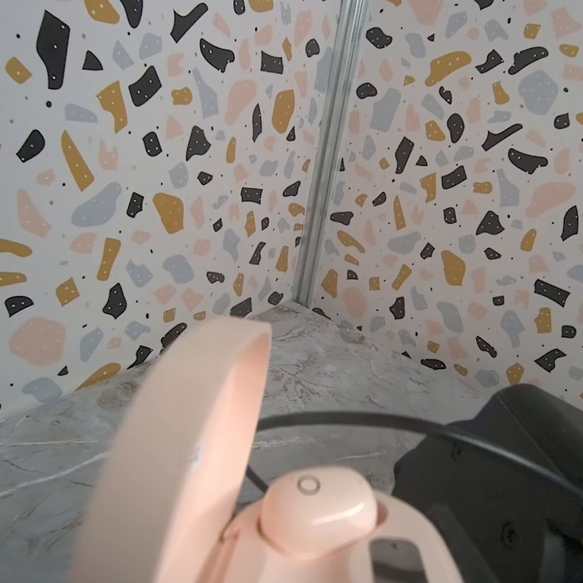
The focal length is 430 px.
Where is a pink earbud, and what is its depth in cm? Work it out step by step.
Position in the image: (321, 512)
Edge pixels: (301, 469), (331, 551)
Apparent span = sqrt((331 - 301)^2 + (551 - 469)^2) = 87 px
Actual span: about 1.5 cm
Depth = focal length * actual span / apparent span = 430 * 1.5 / 87 = 7.4 cm
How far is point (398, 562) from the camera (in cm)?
6.9
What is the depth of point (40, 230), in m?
0.439
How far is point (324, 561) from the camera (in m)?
0.073
